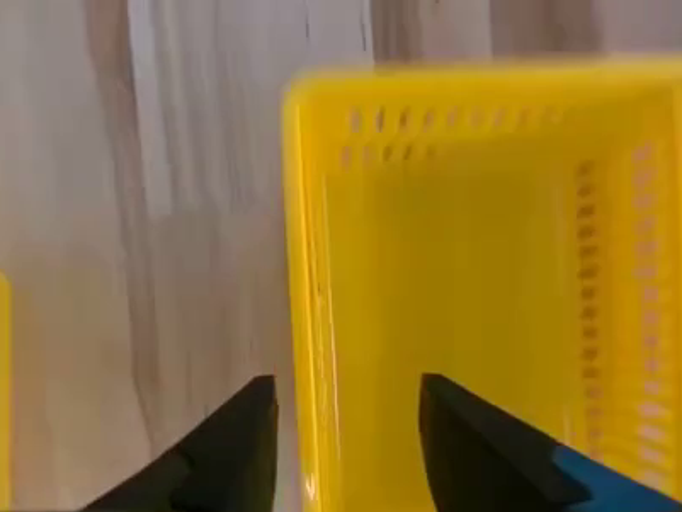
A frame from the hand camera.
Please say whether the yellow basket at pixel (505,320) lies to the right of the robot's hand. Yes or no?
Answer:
Yes
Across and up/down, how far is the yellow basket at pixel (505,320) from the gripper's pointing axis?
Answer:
Right: 2.6 inches, down: 0.8 inches
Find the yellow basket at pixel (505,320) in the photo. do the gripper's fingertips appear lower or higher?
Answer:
Lower
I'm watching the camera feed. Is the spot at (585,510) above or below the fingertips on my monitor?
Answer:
Below
